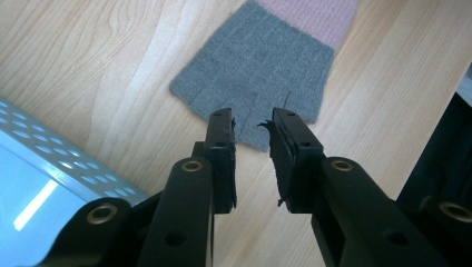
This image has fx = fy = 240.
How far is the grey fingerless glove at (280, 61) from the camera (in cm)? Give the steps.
Physical size ≈ 10.3 cm
Endpoints: (230, 17), (322, 97)
Apparent size = √((322 - 230)² + (97 - 17)²) = 122 px
Distance from the camera = focal length · physical size / apparent size = 240 · 10.3 / 122 = 20.3 cm
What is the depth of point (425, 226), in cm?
6.1
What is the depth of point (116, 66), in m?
0.193
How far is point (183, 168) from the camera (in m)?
0.076
